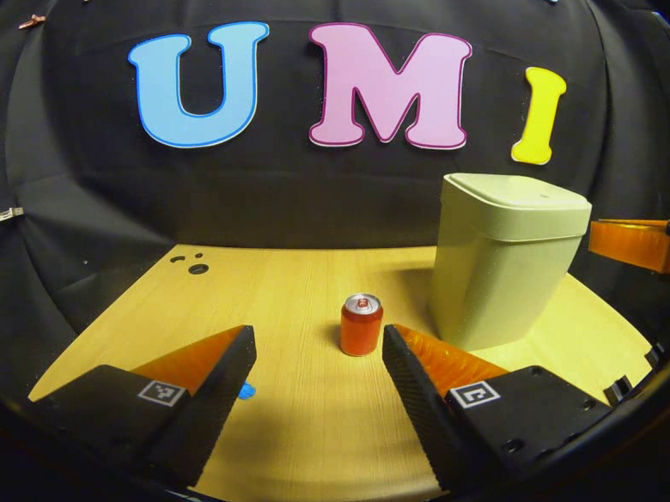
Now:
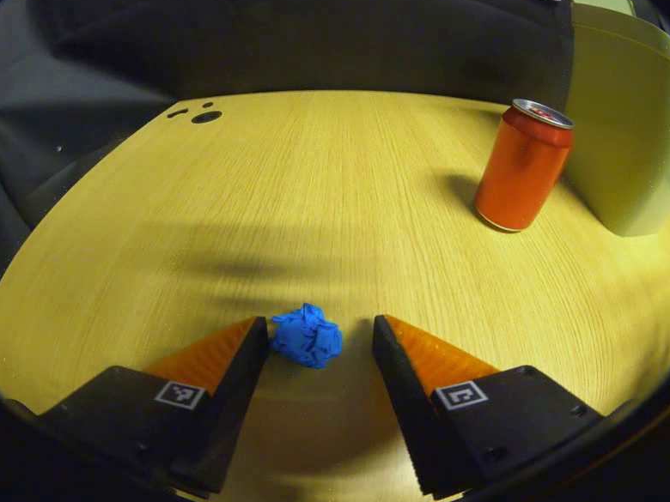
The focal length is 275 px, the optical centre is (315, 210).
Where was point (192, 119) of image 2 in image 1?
[189, 268]
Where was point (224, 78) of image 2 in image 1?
[209, 232]
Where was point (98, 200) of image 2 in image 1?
[133, 318]
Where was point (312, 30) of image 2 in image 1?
[265, 210]
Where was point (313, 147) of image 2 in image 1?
[259, 300]
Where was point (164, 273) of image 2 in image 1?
hidden
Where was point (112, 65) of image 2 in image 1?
[129, 211]
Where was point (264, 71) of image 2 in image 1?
[236, 235]
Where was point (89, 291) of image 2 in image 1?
[139, 367]
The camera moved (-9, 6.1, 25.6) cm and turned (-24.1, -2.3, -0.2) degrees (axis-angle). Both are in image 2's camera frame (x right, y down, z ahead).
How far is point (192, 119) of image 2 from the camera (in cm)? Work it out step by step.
Same point in image 1: (189, 268)
Lens distortion: too large to triangulate
Estimated depth ≈ 43.1 cm
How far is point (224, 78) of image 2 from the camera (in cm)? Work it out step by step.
Same point in image 1: (209, 232)
Lens distortion: too large to triangulate
Estimated depth ≈ 45.0 cm
